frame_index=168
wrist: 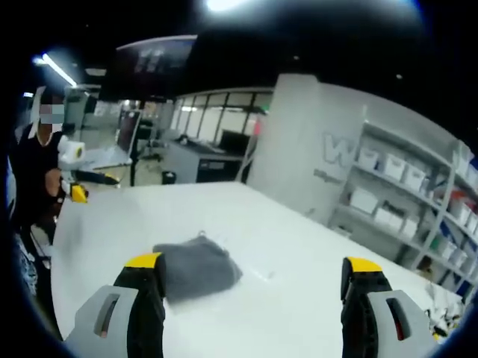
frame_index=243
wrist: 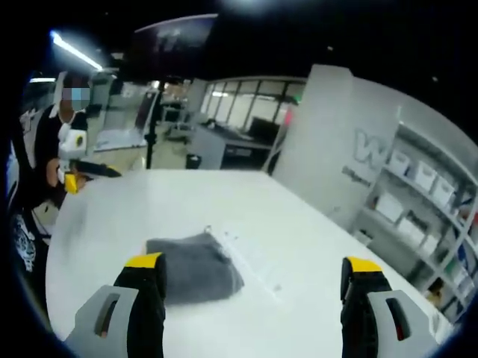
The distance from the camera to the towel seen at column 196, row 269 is 0.26 m.
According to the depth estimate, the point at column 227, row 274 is 0.28 m from the camera.
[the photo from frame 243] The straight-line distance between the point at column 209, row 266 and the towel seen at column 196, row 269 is 0.03 m.
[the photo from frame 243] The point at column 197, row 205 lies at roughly 0.56 m from the camera.
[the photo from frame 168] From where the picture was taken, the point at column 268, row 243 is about 0.58 m away.
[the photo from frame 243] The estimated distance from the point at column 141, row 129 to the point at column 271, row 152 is 2.40 m.
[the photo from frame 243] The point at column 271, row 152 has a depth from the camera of 2.79 m.
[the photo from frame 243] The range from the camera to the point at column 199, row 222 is 0.48 m.
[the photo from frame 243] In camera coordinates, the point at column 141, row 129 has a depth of 0.59 m.
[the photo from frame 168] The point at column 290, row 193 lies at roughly 2.73 m from the camera.
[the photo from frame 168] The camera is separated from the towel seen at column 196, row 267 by 0.30 m.
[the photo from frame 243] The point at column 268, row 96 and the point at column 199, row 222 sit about 4.11 m from each other.
